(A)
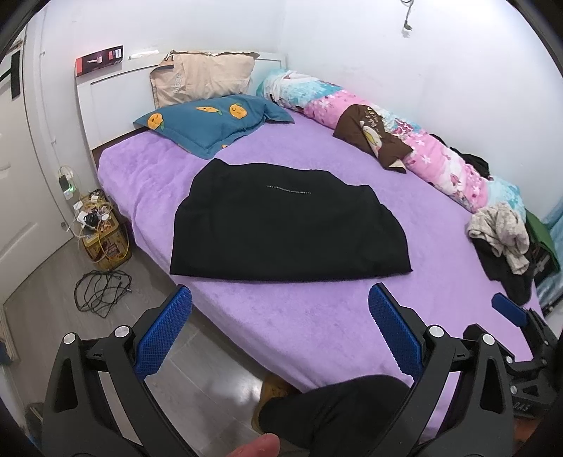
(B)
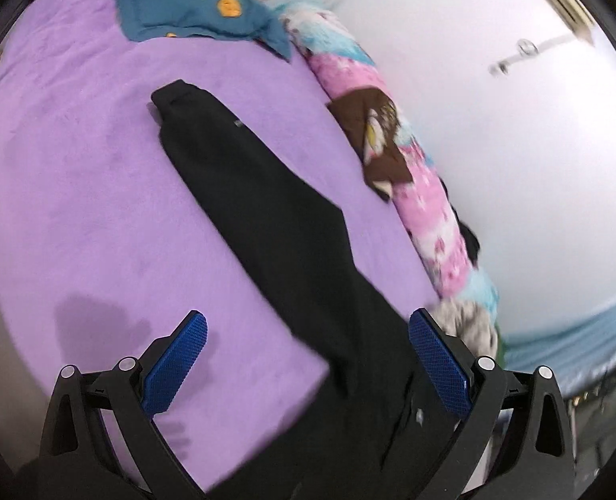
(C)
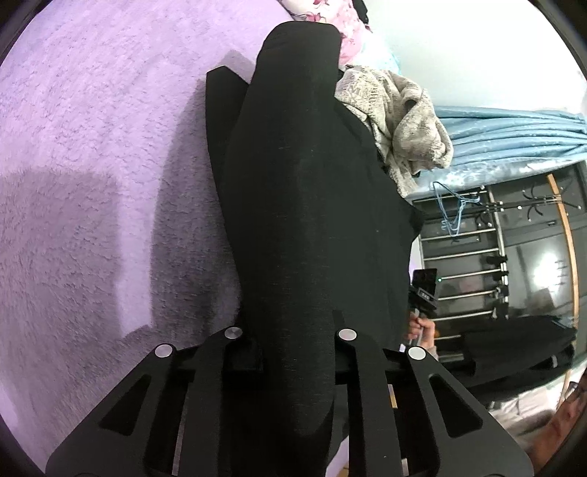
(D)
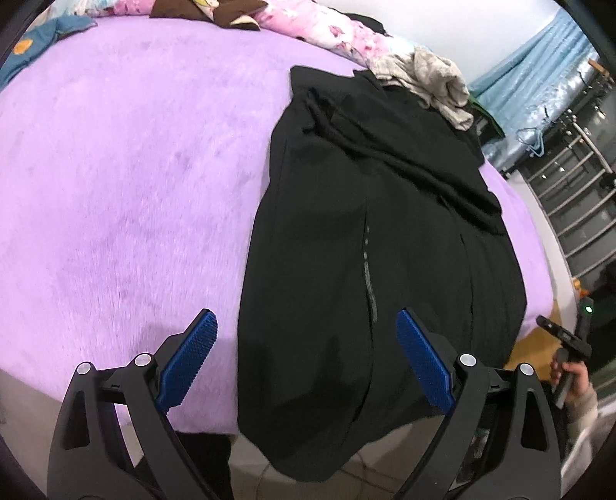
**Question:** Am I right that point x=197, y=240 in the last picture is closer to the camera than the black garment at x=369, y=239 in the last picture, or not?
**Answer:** Yep.

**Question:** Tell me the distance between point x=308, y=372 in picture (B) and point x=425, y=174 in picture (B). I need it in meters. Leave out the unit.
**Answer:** 0.968

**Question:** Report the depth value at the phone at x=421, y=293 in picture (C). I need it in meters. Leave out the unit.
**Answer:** 0.464

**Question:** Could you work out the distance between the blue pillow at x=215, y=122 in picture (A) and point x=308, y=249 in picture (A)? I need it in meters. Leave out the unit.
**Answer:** 0.651

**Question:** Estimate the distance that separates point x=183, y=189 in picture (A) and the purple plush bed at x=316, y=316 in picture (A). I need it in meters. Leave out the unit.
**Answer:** 0.477

